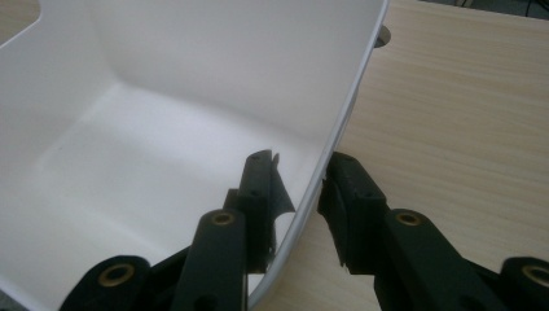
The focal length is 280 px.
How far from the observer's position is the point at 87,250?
20.8 cm

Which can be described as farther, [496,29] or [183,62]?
[496,29]

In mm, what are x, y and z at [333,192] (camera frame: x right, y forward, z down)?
(19, 88, 11)

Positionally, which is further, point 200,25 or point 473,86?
point 473,86

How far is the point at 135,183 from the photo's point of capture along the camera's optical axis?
0.781 ft

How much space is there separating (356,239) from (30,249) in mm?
243

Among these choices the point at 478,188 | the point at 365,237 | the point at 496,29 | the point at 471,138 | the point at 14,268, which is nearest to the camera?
the point at 365,237

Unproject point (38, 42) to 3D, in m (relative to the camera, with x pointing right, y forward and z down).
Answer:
(-0.189, 0.225, -0.092)

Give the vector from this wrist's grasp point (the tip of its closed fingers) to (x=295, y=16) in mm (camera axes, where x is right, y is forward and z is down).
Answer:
(6, 80, -104)

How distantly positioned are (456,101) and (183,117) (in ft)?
0.861

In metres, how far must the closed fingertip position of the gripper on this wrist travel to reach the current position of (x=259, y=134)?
0.147

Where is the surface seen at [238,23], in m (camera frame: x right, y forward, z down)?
(-0.026, 0.210, -0.099)

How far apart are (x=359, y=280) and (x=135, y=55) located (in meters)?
0.271

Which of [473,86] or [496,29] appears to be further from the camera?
[496,29]

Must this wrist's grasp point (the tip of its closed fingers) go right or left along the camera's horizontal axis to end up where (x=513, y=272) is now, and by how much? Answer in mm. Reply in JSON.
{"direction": "right", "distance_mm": 40}

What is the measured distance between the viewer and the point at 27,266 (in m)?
0.196

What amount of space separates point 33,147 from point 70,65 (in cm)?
7.9

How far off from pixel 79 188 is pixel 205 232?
8.98 inches

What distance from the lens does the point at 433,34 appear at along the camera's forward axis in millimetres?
314

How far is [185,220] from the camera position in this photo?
0.220 metres

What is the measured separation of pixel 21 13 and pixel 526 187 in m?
0.596

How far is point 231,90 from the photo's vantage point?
0.250m

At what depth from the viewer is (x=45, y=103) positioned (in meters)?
0.243

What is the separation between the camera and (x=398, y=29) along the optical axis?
32.1cm

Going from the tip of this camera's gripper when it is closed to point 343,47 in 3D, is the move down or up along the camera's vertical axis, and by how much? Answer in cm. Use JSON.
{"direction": "up", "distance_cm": 8.3}

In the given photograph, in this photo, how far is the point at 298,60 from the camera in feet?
0.690

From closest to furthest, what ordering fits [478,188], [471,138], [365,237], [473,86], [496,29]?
1. [365,237]
2. [478,188]
3. [471,138]
4. [473,86]
5. [496,29]
